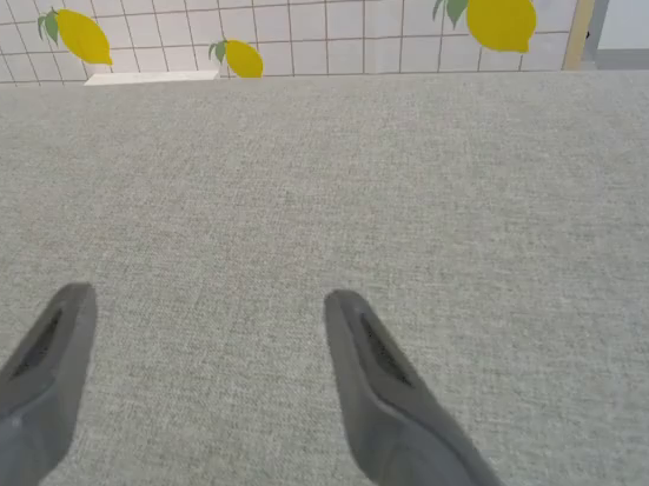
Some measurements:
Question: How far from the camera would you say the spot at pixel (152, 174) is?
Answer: 25.1 centimetres.

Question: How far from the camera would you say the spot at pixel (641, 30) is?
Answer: 93.0 centimetres.

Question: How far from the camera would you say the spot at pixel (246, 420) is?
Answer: 15.6 centimetres.

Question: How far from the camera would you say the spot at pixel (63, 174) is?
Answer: 25.5 centimetres.

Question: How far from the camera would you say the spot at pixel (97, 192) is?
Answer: 24.1 centimetres.

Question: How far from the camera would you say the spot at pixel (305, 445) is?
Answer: 15.1 centimetres.

